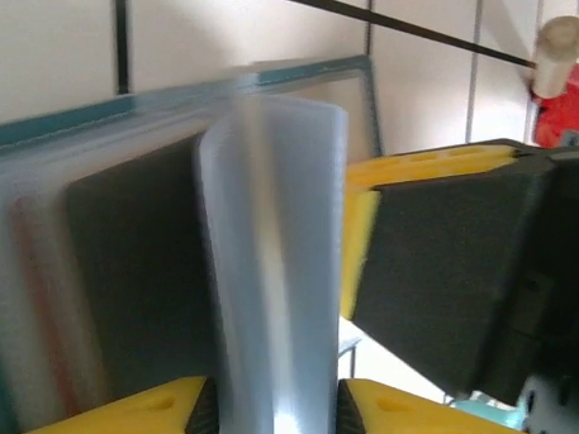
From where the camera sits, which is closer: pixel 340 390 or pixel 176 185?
pixel 340 390

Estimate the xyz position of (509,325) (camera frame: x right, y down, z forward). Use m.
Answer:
(0.052, 0.026, 0.120)

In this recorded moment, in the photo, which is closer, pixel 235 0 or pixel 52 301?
pixel 52 301

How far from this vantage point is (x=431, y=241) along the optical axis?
0.385 ft

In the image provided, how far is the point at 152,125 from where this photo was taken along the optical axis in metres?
0.11

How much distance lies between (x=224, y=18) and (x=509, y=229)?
8.6 cm

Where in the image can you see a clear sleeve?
[285,291]

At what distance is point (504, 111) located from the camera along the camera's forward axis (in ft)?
0.98

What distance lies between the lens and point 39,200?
0.09 metres

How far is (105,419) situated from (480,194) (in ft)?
0.28

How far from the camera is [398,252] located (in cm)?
12.1

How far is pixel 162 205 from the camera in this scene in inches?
4.26

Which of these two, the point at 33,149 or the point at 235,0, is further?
the point at 235,0

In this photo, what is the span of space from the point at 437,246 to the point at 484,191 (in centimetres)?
1.6

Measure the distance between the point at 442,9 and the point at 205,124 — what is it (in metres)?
0.15

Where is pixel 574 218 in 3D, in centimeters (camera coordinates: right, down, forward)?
(6.2, 0.0, 11.2)

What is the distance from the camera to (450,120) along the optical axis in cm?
24.3

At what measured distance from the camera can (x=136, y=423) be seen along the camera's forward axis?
7.2 centimetres
